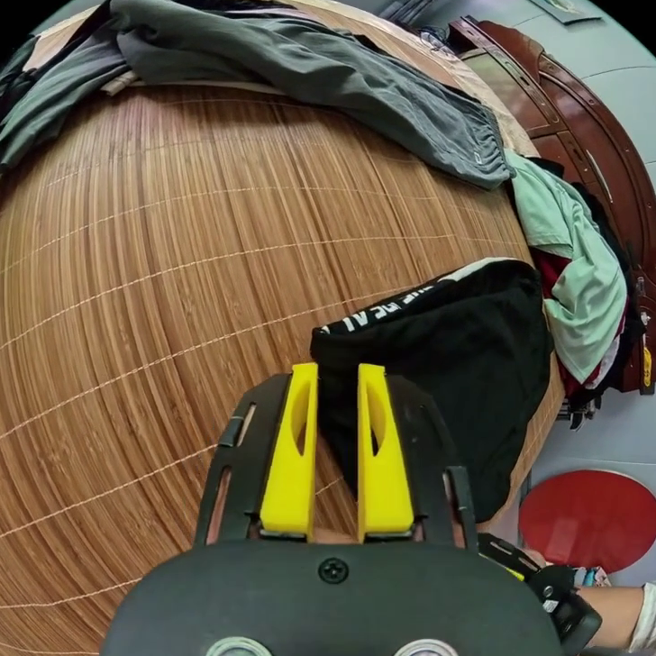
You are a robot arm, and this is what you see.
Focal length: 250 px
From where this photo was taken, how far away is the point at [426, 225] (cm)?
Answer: It's roughly 31 cm from the lens.
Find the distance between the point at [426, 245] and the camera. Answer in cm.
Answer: The camera is 30 cm from the point at [426, 245].
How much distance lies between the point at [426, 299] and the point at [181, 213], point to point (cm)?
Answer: Roughly 22 cm in a straight line.
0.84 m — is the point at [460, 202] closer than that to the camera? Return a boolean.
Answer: True
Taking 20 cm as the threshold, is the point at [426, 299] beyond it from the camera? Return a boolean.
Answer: True
